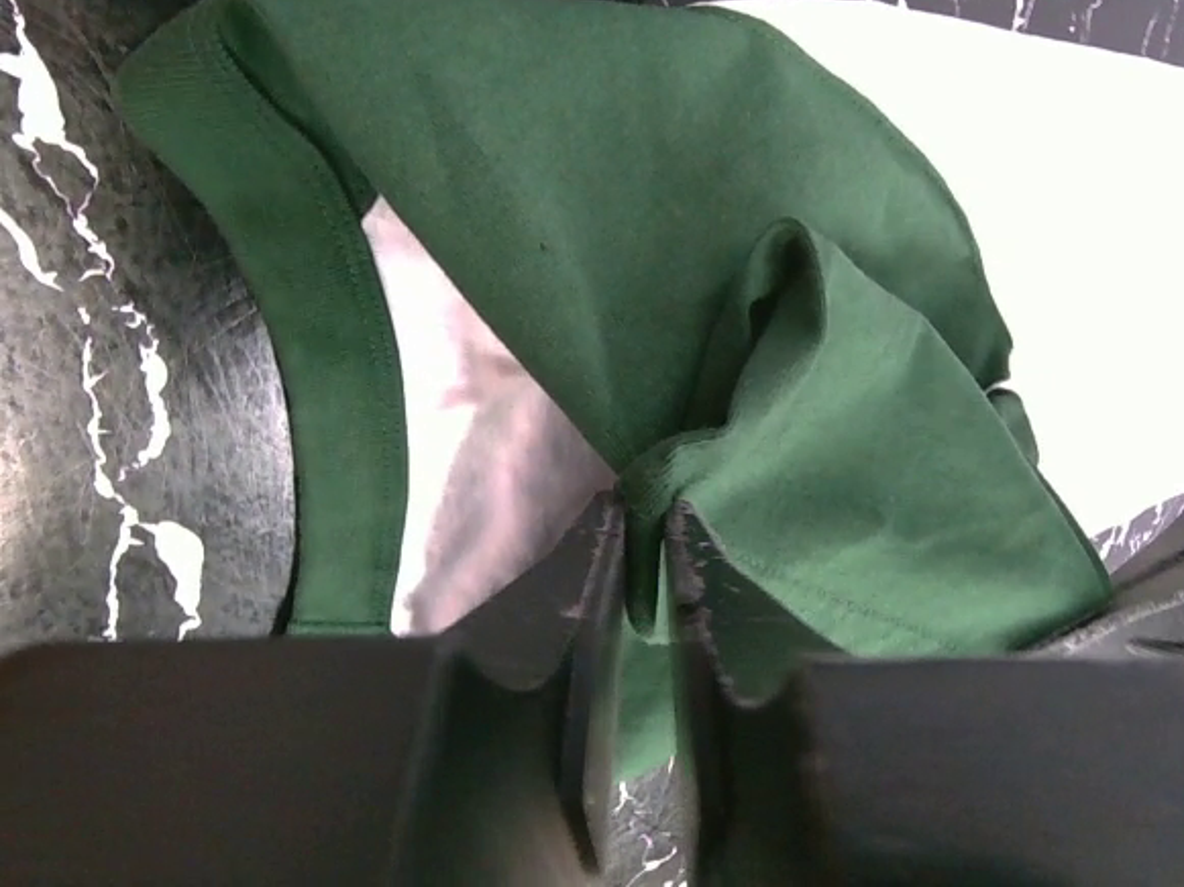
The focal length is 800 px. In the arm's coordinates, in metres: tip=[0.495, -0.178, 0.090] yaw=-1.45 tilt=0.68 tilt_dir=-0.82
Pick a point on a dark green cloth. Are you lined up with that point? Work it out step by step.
Dark green cloth: at (695, 233)
Where the gripper would land, going straight down: (645, 508)
Gap right in the picture ≈ 0.045 m
Gap up in the picture ≈ 0.034 m
Picture right, in the arm's axes = (cos(yaw), sin(yaw)) = (cos(-1.45), sin(-1.45)) = (0.121, -0.993)
Picture up, in the arm's axes = (-sin(yaw), cos(yaw)) = (0.993, 0.121)
Move = gap right · picture right + gap up · picture up = 0.045 · (0.121, -0.993) + 0.034 · (0.993, 0.121) = (0.039, -0.041) m
Goal = tip + move = (0.495, -0.178) + (0.039, -0.041) = (0.534, -0.219) m
Length of the move = √(0.039² + (-0.041)²) = 0.057 m
Lined up (within 0.02 m)? 0.057 ≥ 0.02, so no
